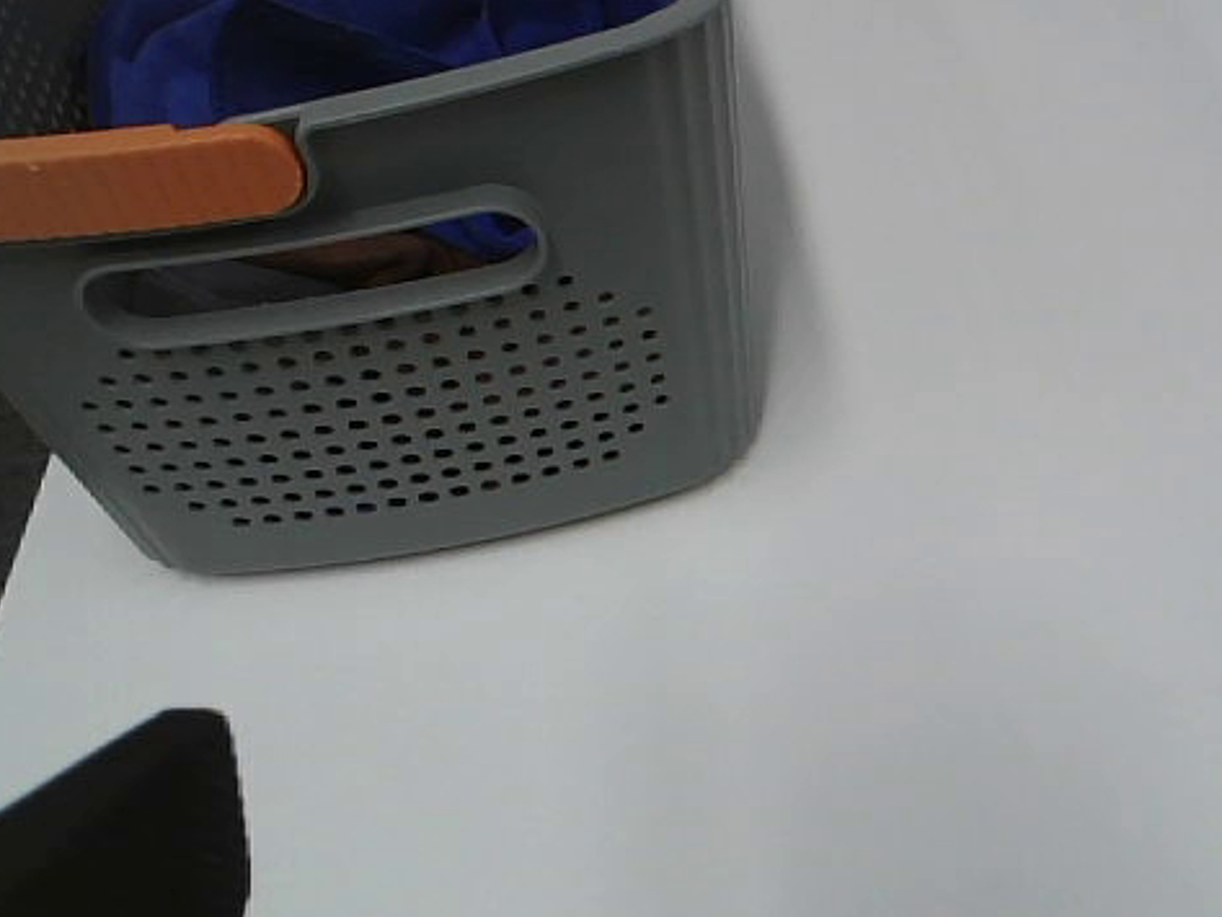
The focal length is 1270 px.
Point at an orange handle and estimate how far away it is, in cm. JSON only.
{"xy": [143, 179], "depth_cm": 29.9}
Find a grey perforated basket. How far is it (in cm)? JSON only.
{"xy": [556, 386], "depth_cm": 39.2}
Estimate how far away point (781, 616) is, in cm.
42.5
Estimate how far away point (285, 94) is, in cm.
47.0
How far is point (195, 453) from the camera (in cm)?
39.0
